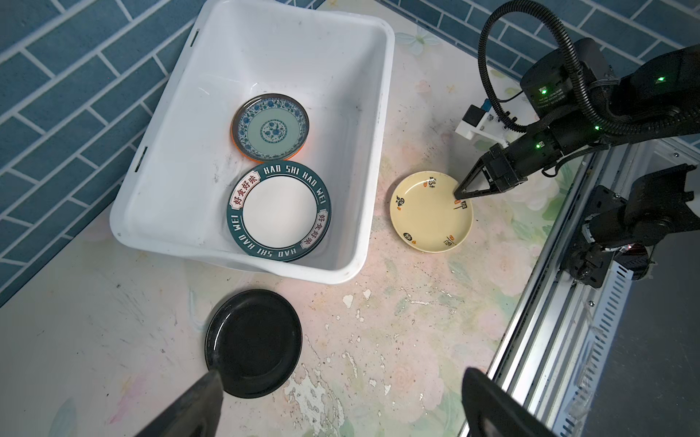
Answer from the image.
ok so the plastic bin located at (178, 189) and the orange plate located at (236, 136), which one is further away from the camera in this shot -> orange plate
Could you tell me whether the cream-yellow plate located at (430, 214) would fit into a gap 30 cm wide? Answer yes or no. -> Yes
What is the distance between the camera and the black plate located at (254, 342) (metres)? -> 0.393
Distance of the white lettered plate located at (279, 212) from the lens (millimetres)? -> 442
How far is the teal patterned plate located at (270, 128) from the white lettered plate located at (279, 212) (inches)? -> 6.5
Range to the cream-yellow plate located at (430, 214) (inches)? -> 18.5
